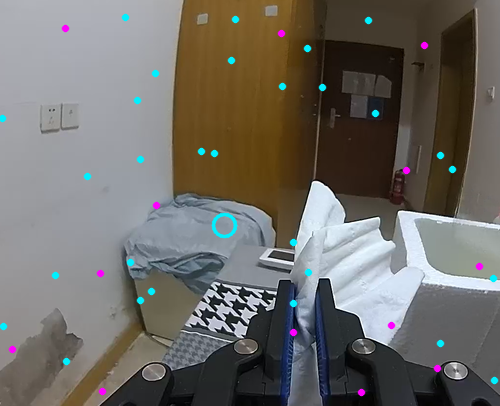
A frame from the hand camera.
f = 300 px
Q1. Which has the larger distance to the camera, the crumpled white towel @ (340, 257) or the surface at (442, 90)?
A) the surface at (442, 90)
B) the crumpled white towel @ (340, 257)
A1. A) the surface at (442, 90)

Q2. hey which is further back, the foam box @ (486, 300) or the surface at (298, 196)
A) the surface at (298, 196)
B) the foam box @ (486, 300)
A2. A) the surface at (298, 196)

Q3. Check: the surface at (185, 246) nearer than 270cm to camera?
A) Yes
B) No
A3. A) Yes

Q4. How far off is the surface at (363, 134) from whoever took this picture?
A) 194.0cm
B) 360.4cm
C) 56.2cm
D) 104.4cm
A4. B) 360.4cm

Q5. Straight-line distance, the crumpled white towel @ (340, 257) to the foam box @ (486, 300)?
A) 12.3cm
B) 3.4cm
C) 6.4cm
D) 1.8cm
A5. A) 12.3cm

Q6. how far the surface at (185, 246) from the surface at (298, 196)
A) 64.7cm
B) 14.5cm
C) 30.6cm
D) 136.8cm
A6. D) 136.8cm

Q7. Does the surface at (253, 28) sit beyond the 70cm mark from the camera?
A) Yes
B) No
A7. A) Yes

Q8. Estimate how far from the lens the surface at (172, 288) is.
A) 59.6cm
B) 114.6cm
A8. B) 114.6cm

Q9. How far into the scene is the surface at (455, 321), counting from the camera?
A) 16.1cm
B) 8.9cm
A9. A) 16.1cm

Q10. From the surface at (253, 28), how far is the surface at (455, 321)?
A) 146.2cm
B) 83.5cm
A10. A) 146.2cm

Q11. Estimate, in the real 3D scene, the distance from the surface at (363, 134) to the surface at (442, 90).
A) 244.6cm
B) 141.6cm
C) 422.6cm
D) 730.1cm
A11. B) 141.6cm

